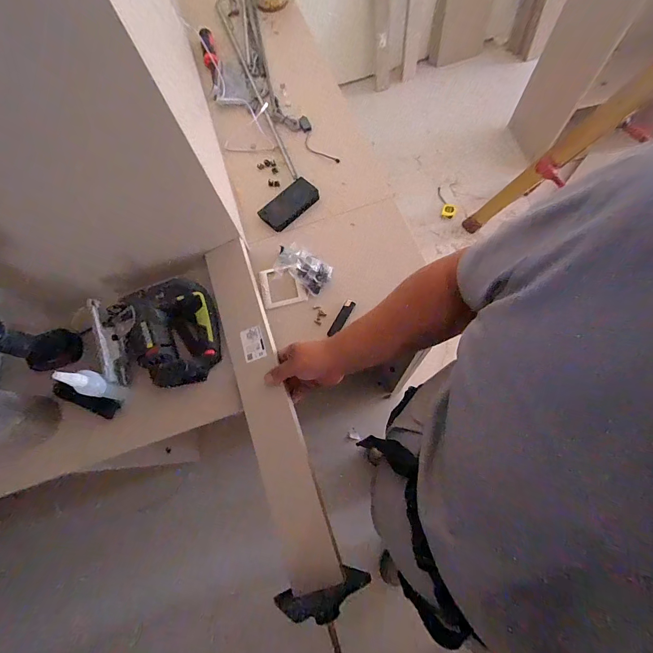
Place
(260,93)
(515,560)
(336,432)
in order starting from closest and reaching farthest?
(515,560)
(336,432)
(260,93)

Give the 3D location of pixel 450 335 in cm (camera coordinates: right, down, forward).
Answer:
(18.5, 1.3, 51.3)

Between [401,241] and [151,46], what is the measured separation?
0.810 metres

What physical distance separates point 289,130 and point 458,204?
4.658 ft

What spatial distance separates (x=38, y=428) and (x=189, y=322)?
32.5 centimetres

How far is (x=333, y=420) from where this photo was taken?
58.0cm

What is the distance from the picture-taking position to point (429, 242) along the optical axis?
1.798 metres

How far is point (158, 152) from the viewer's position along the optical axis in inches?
27.27

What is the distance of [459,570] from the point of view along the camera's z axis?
0.313 meters

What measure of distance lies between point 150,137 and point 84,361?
47.1cm

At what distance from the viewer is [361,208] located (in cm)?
77.2

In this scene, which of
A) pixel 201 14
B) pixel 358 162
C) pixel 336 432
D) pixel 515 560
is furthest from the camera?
pixel 358 162

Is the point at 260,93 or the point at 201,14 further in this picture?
the point at 201,14

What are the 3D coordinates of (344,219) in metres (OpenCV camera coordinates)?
(0.040, -0.237, 0.760)

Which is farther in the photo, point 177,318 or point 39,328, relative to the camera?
point 39,328

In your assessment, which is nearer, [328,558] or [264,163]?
[328,558]

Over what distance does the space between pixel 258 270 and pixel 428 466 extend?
518 millimetres

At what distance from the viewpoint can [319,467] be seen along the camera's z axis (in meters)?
0.575

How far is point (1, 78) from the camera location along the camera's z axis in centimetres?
52.0

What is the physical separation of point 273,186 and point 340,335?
43.5cm

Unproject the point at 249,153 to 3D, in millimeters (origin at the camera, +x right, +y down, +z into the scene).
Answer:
(-191, -429, 852)

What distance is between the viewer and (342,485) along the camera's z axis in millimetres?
569

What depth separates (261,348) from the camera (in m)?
0.615
